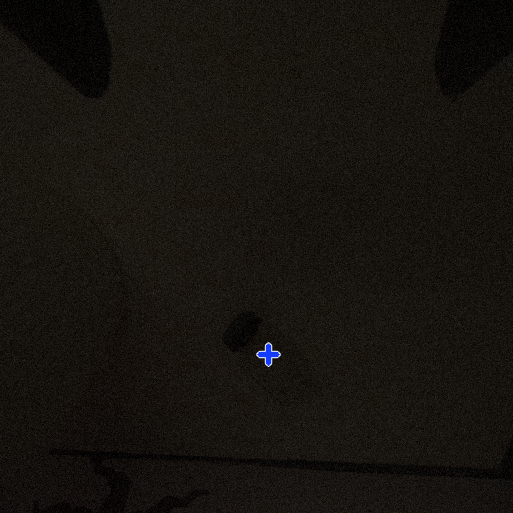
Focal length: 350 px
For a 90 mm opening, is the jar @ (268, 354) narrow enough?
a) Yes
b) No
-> a)
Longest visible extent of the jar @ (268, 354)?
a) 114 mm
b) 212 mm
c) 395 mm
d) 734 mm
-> a)
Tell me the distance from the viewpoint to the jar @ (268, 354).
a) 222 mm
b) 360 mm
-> b)
